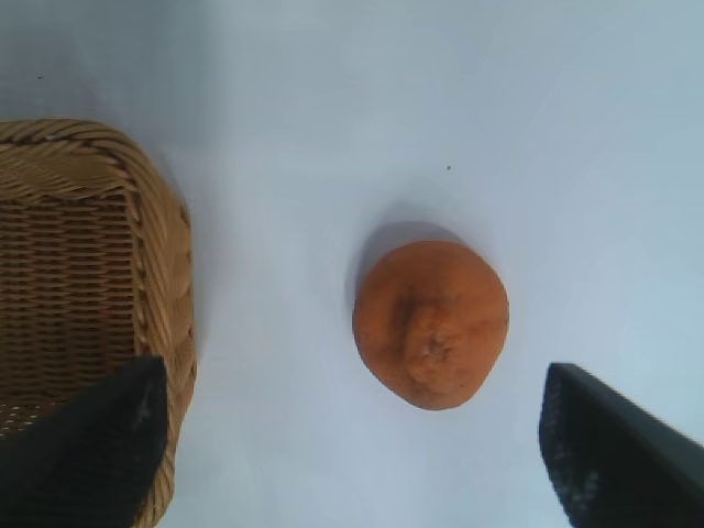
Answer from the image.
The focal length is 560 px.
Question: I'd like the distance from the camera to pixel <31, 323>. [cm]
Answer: 34 centimeters

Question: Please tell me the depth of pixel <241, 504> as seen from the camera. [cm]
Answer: 35 centimeters

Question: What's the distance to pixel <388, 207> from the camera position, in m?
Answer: 0.32 meters

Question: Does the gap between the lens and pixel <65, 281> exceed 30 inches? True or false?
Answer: false

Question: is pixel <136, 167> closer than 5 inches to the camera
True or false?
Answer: false

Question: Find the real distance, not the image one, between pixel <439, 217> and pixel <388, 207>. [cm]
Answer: 3 centimeters

